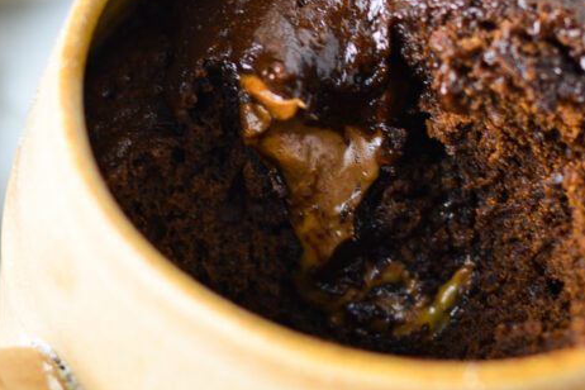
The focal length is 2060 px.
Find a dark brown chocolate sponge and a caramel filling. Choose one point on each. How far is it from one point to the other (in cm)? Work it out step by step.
Dark brown chocolate sponge: pixel (428, 128), depth ~ 24.7 cm
Caramel filling: pixel (313, 167), depth ~ 24.8 cm
Gap across the image ~ 1.5 cm
Depth gap = 24.8 - 24.7 = 0.1 cm
Distance = sqrt(gap across the image**2 + depth gap**2) = sqrt(1.5**2 + 0.1**2) = 1.5 cm
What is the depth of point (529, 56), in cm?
23.6
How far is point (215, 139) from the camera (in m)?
0.250
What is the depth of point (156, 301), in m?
0.210
